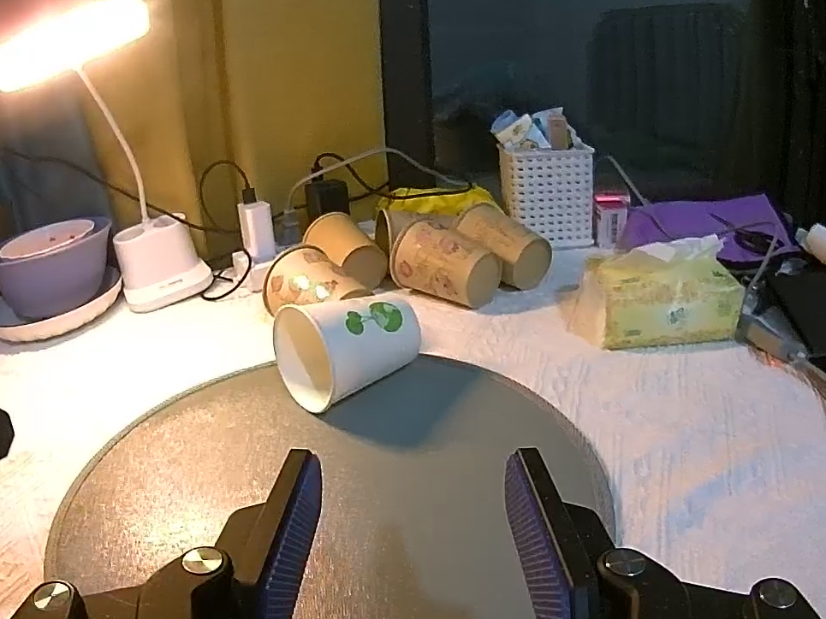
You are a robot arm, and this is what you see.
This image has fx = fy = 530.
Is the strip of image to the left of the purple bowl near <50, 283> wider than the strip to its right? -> no
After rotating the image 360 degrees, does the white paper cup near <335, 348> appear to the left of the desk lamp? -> no
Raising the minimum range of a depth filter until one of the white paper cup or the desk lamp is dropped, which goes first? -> the white paper cup
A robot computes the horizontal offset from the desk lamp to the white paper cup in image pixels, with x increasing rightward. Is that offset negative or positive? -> positive
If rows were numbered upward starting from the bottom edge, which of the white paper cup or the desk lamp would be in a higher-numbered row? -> the desk lamp
